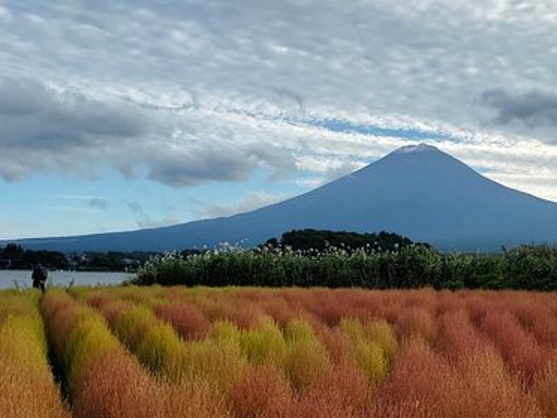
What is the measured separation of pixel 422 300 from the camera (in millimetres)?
13400

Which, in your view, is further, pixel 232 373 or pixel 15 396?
pixel 232 373

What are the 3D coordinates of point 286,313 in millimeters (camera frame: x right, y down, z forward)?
(144, 1762, 10938)

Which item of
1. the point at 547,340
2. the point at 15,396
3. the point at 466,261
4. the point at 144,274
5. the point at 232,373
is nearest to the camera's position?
the point at 15,396

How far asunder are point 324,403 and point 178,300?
372 inches

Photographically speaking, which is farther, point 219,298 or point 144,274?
point 144,274

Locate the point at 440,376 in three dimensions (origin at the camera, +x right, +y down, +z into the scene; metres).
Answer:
(1.31, 1.36, 5.13)

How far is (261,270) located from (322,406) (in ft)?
66.5

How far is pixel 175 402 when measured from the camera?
13.2 feet

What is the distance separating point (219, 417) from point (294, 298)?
10328 millimetres

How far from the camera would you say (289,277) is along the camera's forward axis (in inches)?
968

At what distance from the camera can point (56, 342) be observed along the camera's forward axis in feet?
34.0

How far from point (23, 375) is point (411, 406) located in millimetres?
3192

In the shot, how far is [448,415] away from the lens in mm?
4203

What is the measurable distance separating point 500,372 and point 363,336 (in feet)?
11.2

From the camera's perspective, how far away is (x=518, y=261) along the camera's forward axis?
66.9 ft

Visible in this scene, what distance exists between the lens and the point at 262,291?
17292 millimetres

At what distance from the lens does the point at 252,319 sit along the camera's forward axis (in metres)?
9.78

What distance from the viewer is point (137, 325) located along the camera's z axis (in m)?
9.76

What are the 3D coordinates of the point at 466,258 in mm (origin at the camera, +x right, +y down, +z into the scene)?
(6575, 1729, 22393)

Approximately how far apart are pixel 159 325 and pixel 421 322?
3794 millimetres

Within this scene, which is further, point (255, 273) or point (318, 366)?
point (255, 273)

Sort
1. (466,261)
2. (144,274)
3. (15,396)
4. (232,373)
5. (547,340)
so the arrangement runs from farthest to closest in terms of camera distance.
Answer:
(144,274) → (466,261) → (547,340) → (232,373) → (15,396)
